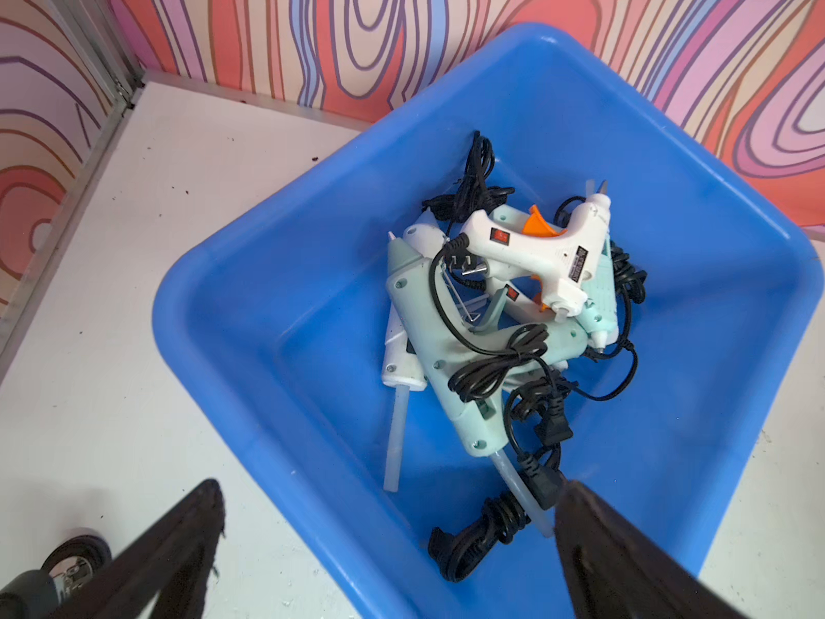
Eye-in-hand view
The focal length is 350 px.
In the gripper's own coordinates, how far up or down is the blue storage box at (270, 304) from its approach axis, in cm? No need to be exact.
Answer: down by 3 centimetres
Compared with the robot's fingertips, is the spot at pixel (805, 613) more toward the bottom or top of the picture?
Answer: bottom
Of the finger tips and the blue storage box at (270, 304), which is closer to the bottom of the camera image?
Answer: the finger tips
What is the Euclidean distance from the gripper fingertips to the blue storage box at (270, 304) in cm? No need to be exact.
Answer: 20 centimetres
